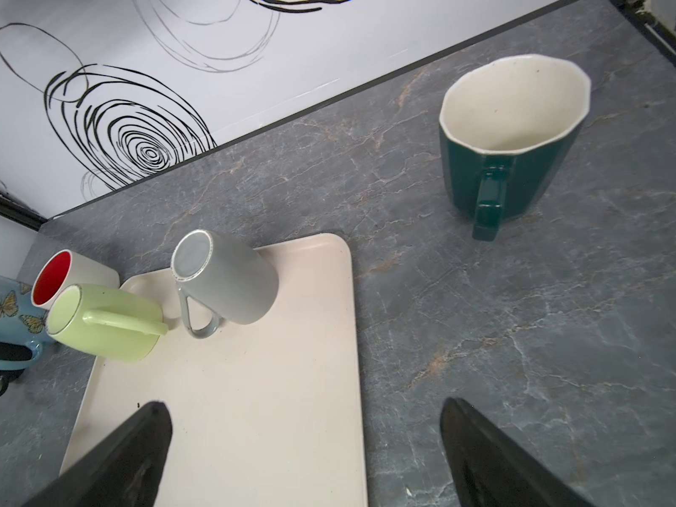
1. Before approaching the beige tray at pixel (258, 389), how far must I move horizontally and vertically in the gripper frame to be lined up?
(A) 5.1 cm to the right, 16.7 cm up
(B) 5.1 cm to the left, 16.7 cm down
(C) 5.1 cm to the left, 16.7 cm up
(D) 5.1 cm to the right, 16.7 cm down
(B) 5.1 cm to the left, 16.7 cm down
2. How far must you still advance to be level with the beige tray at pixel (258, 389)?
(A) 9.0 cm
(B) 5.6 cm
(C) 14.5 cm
(C) 14.5 cm
